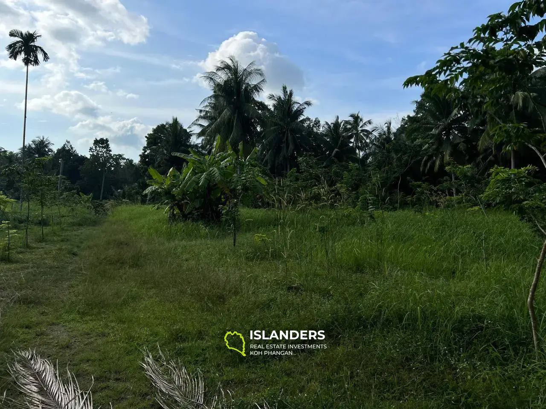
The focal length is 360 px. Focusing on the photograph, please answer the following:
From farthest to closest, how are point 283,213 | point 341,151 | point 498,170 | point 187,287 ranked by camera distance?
1. point 341,151
2. point 283,213
3. point 187,287
4. point 498,170

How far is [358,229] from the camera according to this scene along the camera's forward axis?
6.75 metres

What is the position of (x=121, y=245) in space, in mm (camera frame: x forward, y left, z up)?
(7777, 3231, -879)

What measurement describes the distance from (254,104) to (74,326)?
24.9 m

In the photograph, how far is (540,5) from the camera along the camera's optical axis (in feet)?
6.79

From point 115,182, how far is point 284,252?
54470 mm

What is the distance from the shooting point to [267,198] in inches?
371

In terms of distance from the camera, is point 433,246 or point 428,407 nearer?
point 428,407

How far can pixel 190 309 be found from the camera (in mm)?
3994

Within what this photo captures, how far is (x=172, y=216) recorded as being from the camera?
10711 mm

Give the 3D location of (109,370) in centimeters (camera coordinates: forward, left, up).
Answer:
(290, 130, -132)

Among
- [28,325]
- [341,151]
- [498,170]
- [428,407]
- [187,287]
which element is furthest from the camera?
[341,151]

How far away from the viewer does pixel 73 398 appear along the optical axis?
88.2 inches

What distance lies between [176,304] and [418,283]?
8.84ft

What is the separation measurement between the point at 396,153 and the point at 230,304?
21807 mm

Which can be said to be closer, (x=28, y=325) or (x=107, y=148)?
(x=28, y=325)

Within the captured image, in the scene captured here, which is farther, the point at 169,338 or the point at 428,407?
the point at 169,338

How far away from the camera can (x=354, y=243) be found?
18.7 ft

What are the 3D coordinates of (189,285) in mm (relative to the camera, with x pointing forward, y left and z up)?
(4660, 1068, -1040)

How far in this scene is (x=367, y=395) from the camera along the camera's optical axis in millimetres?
2453

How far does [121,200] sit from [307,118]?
16560mm

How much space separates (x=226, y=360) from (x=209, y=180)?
23.4ft

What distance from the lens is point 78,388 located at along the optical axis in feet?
8.14
